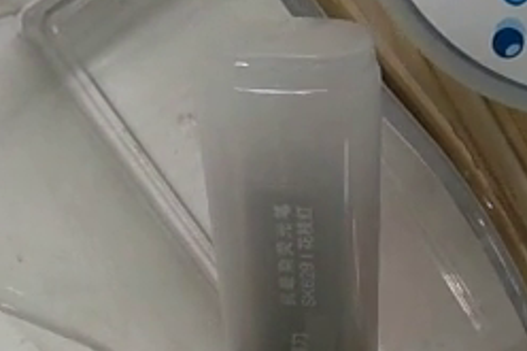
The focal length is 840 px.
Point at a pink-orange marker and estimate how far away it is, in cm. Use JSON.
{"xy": [296, 122], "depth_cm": 10.1}
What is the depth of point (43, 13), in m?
0.18
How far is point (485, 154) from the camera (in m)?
0.17
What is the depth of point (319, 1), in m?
0.11
